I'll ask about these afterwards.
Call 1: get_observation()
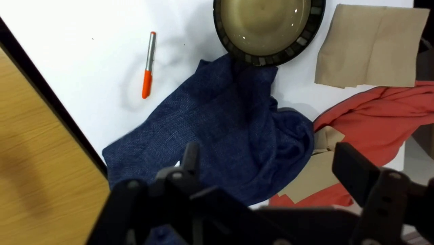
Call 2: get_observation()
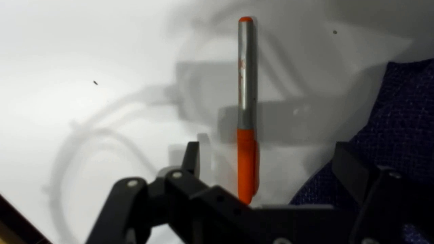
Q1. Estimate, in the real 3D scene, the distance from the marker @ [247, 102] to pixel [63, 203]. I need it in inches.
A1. My estimate is 6.6 in.

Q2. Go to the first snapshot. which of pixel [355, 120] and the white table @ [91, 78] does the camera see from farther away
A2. Pixel [355, 120] is more distant.

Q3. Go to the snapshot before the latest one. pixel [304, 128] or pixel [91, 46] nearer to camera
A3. That's pixel [91, 46].

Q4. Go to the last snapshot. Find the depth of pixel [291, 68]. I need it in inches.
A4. Approximately 6.8 in.

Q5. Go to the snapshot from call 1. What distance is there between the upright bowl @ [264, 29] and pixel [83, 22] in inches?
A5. Around 13.4 in.

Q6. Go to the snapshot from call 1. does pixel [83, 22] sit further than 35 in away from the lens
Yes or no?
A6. no

